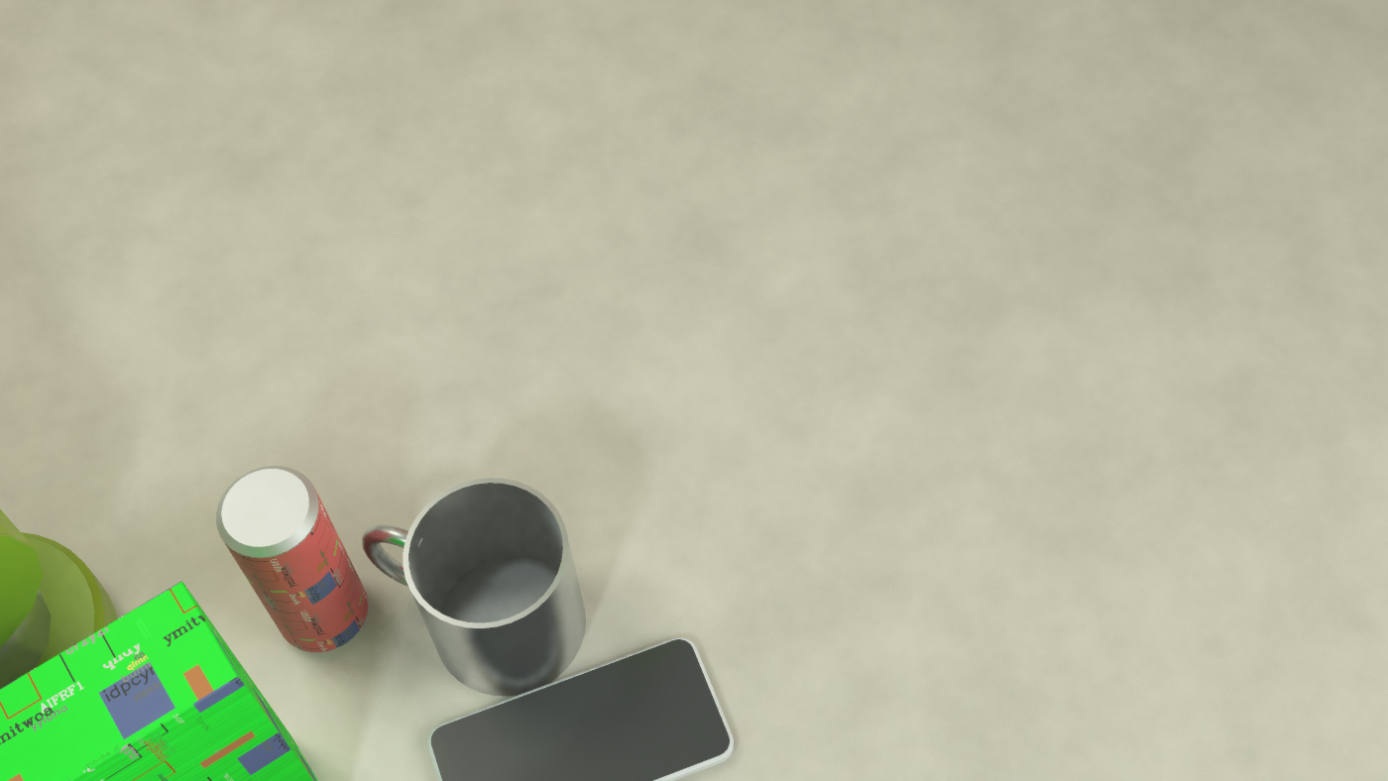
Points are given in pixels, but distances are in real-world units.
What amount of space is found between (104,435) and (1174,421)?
65.6cm

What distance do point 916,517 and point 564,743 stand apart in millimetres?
245

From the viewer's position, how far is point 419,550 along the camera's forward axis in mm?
930

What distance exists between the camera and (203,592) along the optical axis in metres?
1.007

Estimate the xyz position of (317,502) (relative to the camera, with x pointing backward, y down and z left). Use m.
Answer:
(-0.887, 0.058, 0.194)

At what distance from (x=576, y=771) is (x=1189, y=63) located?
2.106 feet

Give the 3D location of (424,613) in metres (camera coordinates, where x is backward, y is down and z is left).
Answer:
(-0.903, 0.117, 0.141)

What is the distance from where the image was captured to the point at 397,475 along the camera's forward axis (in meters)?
1.042

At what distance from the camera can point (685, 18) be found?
122.4cm

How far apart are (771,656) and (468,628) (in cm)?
18.4

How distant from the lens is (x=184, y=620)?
0.770 meters

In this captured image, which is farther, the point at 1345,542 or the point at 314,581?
the point at 1345,542

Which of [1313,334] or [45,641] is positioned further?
[1313,334]

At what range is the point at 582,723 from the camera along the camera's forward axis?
94.7 centimetres

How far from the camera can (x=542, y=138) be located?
1.173 m

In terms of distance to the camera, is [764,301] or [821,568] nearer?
[821,568]

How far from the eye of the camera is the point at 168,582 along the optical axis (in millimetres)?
1011
